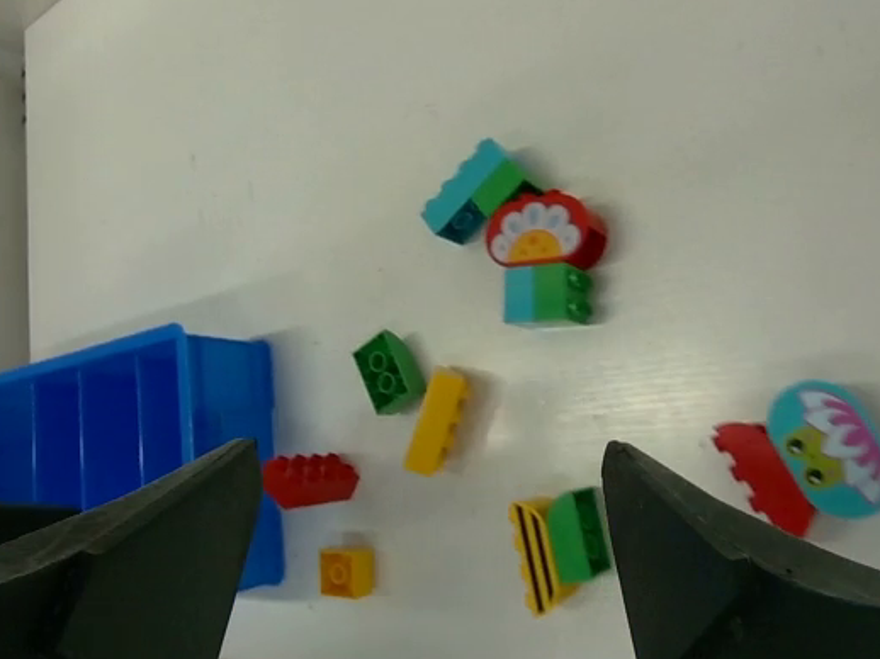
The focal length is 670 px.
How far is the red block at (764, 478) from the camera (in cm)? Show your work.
Real size ≈ 1.8 cm
Edge pixels: (749, 488), (784, 466)
Size in the image = √((784 - 749)² + (488 - 466)²) = 41 px
Depth = focal length · real size / size in the image = 670 · 1.8 / 41 = 29.4 cm
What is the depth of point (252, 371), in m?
0.506
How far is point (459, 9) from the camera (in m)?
0.446
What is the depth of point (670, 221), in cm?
36.3
